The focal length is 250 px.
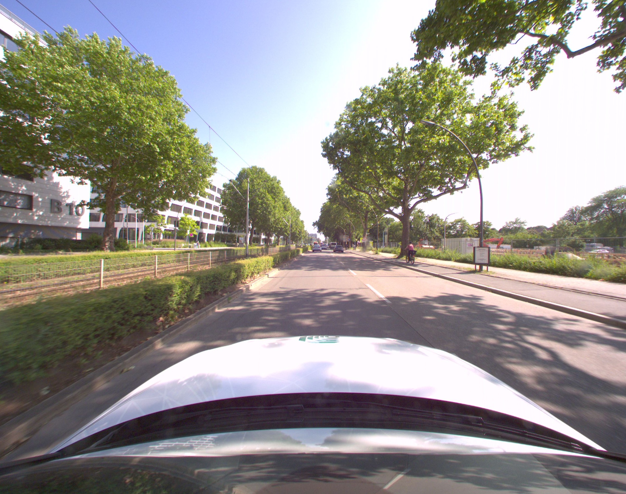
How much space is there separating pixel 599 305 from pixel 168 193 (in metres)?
37.4

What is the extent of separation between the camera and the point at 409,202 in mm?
28874

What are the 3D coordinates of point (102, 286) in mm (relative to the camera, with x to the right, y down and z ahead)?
(-6947, 1297, 8337)

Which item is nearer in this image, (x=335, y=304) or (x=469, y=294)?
(x=335, y=304)

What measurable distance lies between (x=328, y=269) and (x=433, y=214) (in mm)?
71545

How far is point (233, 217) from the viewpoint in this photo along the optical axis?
70.4 m

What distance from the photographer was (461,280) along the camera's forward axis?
1084 cm

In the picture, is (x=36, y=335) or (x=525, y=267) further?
(x=525, y=267)

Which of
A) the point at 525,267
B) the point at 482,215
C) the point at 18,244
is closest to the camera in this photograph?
the point at 482,215

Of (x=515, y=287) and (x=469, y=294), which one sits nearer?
(x=469, y=294)

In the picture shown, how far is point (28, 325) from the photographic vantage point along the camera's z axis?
7.82ft

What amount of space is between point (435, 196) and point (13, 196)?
1758 inches

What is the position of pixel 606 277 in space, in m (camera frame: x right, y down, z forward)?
(12.12, 1.26, 10.16)

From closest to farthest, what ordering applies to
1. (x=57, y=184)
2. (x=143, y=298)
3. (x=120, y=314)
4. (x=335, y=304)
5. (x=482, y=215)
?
(x=120, y=314), (x=143, y=298), (x=335, y=304), (x=482, y=215), (x=57, y=184)

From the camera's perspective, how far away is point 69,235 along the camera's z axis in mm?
33662

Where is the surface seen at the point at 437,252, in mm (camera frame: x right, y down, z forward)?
(13290, 554, 26274)

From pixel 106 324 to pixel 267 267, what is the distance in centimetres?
1017

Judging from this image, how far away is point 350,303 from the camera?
653 centimetres

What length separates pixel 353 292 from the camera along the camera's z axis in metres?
7.91

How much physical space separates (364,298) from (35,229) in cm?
4123

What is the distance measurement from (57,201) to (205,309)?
40.0 m

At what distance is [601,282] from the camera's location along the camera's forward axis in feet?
32.0

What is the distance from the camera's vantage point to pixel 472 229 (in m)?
72.7
